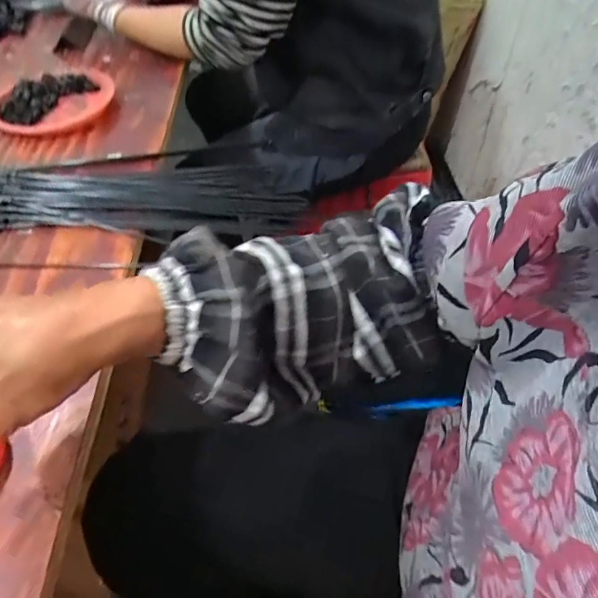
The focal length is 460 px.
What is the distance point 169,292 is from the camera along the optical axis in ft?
0.79

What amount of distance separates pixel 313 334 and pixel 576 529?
15.9cm

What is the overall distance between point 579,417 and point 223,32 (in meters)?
0.68

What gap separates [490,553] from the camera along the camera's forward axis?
0.764 feet

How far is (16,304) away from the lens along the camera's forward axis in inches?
8.64

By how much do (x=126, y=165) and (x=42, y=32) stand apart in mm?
545

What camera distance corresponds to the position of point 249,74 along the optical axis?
0.93 meters

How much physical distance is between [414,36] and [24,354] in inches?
29.25

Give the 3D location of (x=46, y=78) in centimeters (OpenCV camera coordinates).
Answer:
(-36.0, -31.5, 64.3)

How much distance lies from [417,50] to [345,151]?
0.22 meters

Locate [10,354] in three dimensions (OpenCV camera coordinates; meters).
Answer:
(-0.130, 0.025, 0.207)

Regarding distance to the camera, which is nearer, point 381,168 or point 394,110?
point 394,110

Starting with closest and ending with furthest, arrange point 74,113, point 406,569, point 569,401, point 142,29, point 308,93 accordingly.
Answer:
point 569,401
point 406,569
point 74,113
point 142,29
point 308,93

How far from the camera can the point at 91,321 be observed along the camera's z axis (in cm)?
22.0

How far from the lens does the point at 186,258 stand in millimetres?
247

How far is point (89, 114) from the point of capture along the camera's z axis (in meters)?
0.60

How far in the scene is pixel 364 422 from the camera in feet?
1.56

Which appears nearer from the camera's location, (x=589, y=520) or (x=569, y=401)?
(x=589, y=520)

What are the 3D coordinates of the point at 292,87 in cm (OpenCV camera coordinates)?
(-1.2, -38.5, 81.6)

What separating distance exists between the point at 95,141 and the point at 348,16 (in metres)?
0.43

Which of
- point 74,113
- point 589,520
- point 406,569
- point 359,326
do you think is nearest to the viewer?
point 589,520

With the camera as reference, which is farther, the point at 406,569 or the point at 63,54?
the point at 63,54

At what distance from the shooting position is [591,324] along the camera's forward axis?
0.684ft
